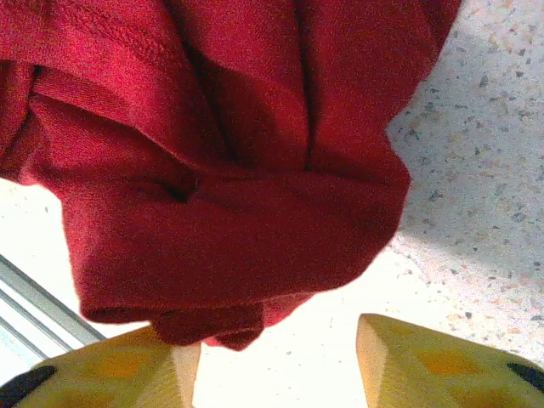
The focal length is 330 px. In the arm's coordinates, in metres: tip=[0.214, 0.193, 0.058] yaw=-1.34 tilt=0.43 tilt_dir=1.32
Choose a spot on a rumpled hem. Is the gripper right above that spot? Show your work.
Rumpled hem: at (212, 328)
Where the gripper would land: (322, 261)
Gap right in the picture: about -0.006 m
Gap up in the picture: about 0.015 m, after correcting for the viewing angle (in raw pixels, the point is below the landing spot)
Picture right, in the arm's axes = (cos(yaw), sin(yaw)) = (cos(-1.34), sin(-1.34)) = (0.229, -0.973)
Picture up, in the arm's axes = (-sin(yaw), cos(yaw)) = (0.973, 0.229)
Move = gap right * picture right + gap up * picture up = -0.006 * (0.229, -0.973) + 0.015 * (0.973, 0.229) = (0.013, 0.009) m
Target = tip + move = (0.214, 0.193) + (0.013, 0.009) = (0.227, 0.202) m
Distance to move = sqrt(0.013^2 + 0.009^2) = 0.016 m
Lined up (within 0.02 m)? 0.016 < 0.02, so yes
